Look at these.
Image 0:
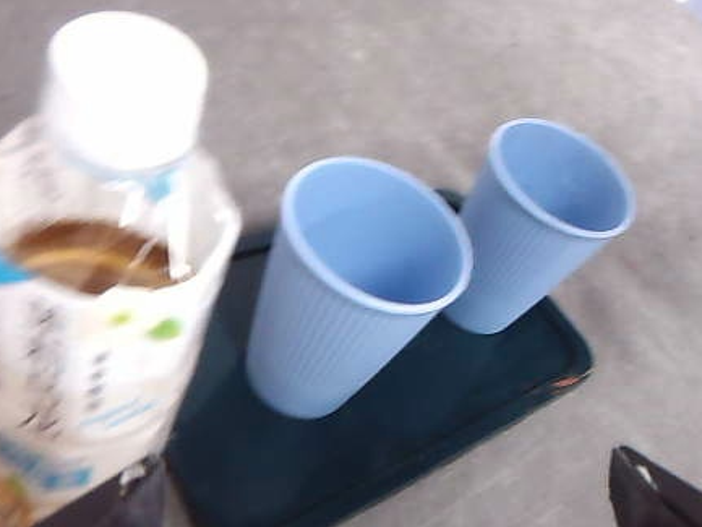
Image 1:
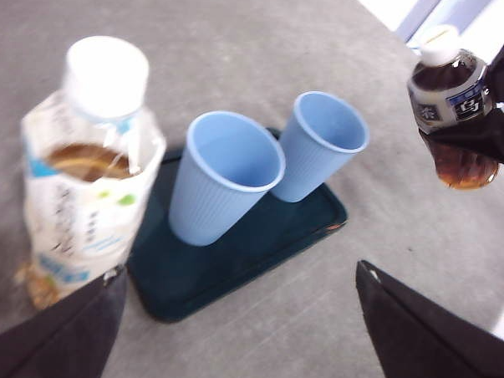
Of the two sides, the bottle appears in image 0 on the left.
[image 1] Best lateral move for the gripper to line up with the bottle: left.
